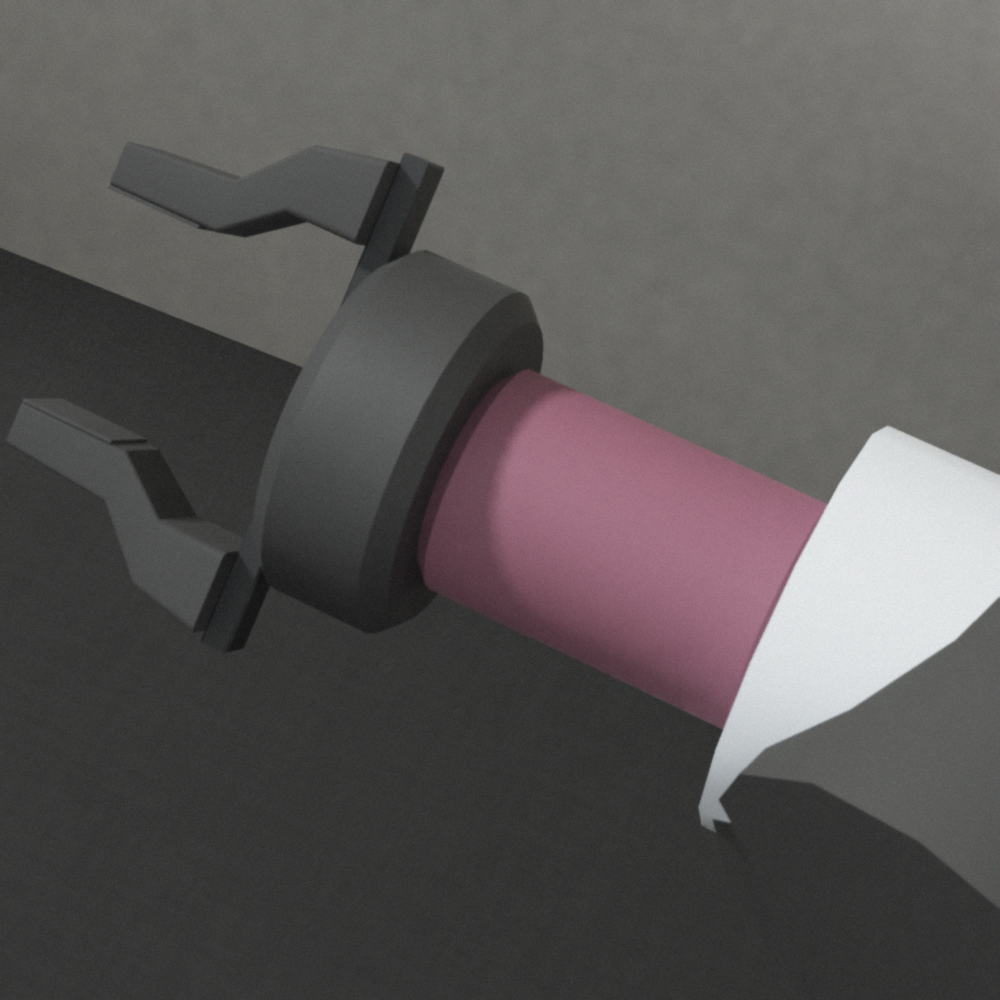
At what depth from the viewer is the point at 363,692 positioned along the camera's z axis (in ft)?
2.412

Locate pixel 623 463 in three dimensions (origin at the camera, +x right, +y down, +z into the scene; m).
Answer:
(0.023, -0.007, 0.506)

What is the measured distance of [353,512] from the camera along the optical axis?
19.72 inches

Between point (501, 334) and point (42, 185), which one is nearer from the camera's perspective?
point (501, 334)

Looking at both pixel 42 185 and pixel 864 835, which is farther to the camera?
pixel 42 185

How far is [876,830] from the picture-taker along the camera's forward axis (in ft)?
1.475

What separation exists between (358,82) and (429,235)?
55 mm

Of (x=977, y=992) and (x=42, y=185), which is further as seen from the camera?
(x=42, y=185)

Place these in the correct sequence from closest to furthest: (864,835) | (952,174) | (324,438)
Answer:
(864,835) < (324,438) < (952,174)

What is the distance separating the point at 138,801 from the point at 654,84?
0.792 feet

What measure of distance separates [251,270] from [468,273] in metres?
0.243

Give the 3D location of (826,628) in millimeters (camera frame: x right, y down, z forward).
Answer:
(56, 22, 474)

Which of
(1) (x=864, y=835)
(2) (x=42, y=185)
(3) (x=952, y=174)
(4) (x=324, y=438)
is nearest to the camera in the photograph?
(1) (x=864, y=835)

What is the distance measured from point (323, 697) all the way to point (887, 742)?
29.9cm

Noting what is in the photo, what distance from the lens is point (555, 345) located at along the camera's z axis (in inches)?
28.24

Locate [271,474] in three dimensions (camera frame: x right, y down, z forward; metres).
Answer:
(-0.042, -0.005, 0.506)

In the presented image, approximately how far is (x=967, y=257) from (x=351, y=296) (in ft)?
0.535

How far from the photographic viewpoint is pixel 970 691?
0.460 metres

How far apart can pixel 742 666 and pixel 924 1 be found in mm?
145

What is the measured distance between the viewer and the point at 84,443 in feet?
1.775

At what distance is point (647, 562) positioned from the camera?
0.499m

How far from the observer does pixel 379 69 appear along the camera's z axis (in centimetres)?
65.3

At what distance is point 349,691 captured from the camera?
2.413ft
